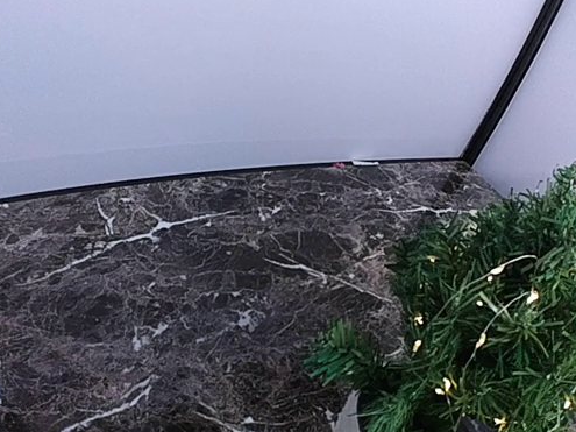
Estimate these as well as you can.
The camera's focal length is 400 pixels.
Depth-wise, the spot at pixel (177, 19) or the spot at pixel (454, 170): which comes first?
The spot at pixel (177, 19)
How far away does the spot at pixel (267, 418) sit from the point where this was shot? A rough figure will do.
Around 33 cm
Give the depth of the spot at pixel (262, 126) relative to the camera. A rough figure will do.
Around 61 cm
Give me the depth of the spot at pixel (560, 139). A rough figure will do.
Around 76 cm
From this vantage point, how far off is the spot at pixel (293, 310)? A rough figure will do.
Around 44 cm
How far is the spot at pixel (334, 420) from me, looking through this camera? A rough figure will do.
Around 34 cm
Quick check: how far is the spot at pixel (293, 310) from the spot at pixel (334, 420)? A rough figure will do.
Around 13 cm
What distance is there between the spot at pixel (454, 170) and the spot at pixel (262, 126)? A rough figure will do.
Around 49 cm
